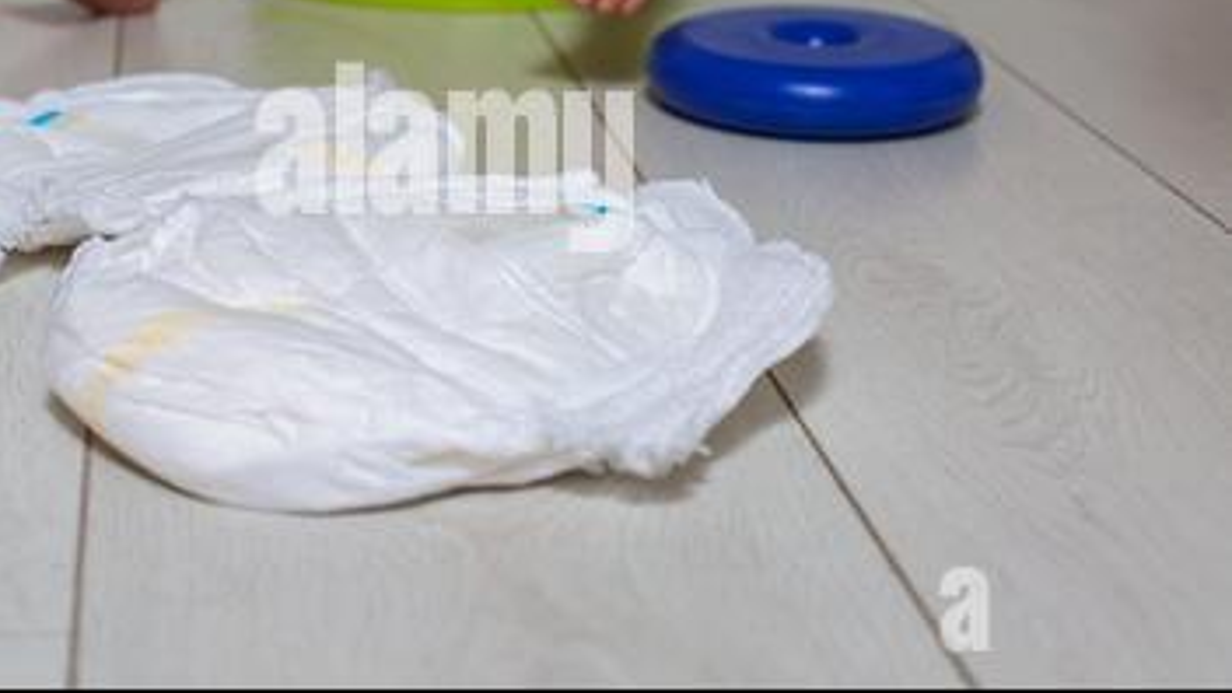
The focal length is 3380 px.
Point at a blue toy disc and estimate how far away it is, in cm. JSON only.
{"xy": [817, 71], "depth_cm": 171.7}
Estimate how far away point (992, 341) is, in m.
1.451
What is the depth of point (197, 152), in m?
1.592
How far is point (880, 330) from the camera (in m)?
1.460
